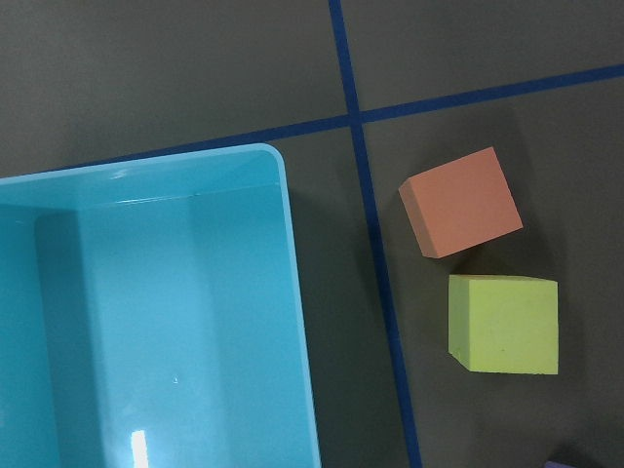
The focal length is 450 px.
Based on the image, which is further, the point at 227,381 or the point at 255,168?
the point at 227,381

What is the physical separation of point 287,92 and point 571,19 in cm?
24.8

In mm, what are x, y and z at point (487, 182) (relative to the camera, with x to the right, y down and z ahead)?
(127, -39, 328)

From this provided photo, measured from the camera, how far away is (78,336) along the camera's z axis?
1.314 ft

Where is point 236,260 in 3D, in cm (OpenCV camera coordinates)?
(-6.6, 2.2, 39.3)

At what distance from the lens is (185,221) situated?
0.40 metres

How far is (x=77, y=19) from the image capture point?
406mm

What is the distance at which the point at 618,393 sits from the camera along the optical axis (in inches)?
14.75

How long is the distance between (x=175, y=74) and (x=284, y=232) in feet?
0.56

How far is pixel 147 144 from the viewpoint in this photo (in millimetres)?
400

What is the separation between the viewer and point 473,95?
1.260 ft

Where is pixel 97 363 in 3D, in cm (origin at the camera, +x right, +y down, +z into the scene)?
(-19.0, 11.2, 39.9)

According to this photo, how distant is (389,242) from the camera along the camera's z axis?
0.39 m

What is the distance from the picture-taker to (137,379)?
0.40 meters

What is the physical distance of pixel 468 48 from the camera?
385mm

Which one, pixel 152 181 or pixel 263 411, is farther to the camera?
pixel 263 411

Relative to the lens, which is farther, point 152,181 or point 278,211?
point 278,211

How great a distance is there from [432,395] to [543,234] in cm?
16.5

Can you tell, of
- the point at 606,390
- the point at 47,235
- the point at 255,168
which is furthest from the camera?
the point at 47,235

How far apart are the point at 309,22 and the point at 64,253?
11.68 inches

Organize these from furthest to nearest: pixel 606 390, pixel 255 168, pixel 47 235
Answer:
pixel 47 235
pixel 606 390
pixel 255 168

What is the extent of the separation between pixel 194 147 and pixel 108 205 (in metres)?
0.09

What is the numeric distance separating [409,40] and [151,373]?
0.36 meters
